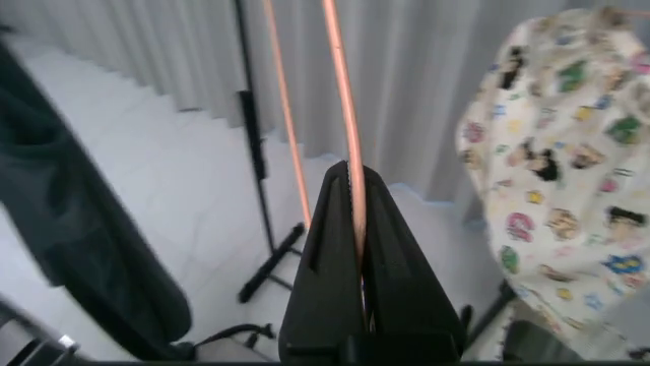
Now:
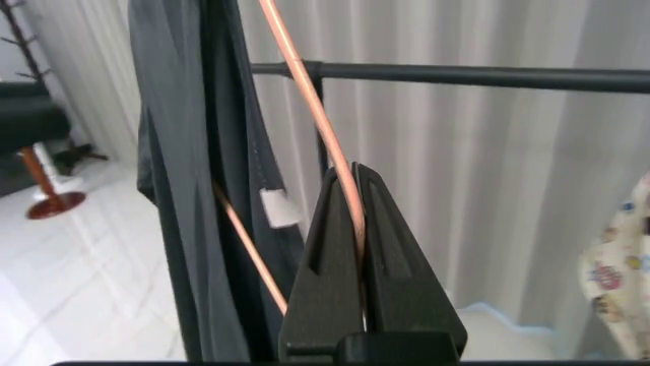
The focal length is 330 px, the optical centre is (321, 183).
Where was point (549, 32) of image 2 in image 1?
out of view
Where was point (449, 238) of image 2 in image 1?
[376, 123]
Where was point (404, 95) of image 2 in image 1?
out of view
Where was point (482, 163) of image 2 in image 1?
[408, 45]
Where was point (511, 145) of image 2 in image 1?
[435, 28]
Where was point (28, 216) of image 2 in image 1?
out of view
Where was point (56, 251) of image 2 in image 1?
out of view
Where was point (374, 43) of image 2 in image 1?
out of view
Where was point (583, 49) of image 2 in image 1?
out of view
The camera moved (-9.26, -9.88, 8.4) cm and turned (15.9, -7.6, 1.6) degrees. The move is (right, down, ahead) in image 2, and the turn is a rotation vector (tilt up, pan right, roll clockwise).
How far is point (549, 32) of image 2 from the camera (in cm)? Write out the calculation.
In image 1: out of view, so can't triangulate
Estimated depth ≈ 82.9 cm
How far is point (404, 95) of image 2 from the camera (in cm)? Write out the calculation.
In image 1: out of view, so can't triangulate
Estimated depth ≈ 117.1 cm
